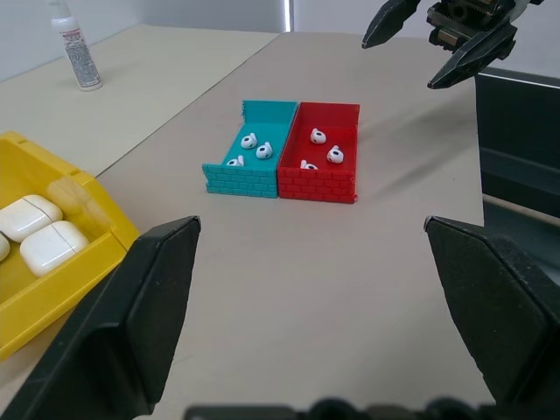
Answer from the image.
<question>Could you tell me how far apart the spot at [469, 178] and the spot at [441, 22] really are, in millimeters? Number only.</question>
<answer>145</answer>
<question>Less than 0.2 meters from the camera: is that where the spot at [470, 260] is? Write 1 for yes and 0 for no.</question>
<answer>1</answer>
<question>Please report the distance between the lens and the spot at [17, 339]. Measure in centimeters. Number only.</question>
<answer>20.2</answer>
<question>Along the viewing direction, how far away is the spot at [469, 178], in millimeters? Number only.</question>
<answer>332</answer>
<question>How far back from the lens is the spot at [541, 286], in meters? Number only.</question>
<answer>0.064</answer>
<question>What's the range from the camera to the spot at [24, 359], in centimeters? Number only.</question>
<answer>21.3</answer>
